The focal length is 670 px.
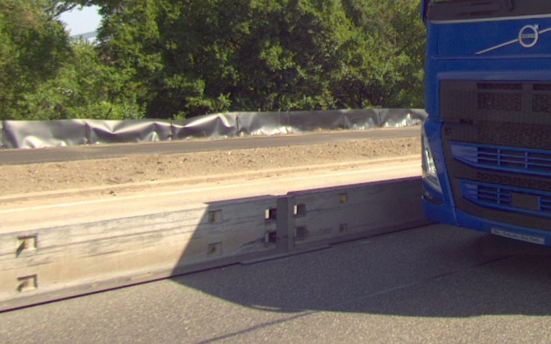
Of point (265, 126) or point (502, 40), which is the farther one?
point (265, 126)

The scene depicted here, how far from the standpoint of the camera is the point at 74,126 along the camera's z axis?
48.4ft

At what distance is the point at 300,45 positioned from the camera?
18607 mm

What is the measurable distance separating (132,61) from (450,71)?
43.4 feet

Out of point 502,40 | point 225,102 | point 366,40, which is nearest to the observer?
point 502,40

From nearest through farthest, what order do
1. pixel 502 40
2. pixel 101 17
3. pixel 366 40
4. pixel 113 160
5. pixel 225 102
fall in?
pixel 502 40 < pixel 113 160 < pixel 225 102 < pixel 101 17 < pixel 366 40

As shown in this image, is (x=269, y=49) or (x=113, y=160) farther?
(x=269, y=49)

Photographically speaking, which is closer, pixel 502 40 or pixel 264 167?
pixel 502 40

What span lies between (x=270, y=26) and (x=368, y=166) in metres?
6.77

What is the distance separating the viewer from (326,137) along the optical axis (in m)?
15.4

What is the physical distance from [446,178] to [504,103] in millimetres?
970

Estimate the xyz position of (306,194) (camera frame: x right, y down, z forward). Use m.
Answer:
(0.43, 0.29, 9.20)

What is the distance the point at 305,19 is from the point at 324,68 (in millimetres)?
2871

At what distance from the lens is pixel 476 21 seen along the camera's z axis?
223 inches

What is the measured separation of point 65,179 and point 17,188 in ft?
2.39

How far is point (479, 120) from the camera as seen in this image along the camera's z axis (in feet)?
18.8

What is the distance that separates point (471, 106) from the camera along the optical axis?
18.9 ft

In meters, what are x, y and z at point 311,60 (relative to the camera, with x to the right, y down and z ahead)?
(1.04, -3.05, 18.98)

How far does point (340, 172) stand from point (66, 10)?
43.8 meters

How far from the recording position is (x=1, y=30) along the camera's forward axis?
73.7 ft

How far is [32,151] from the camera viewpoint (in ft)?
39.5

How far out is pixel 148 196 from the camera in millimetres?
9055

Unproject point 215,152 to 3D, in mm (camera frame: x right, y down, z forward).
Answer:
(-1071, -364, 12316)
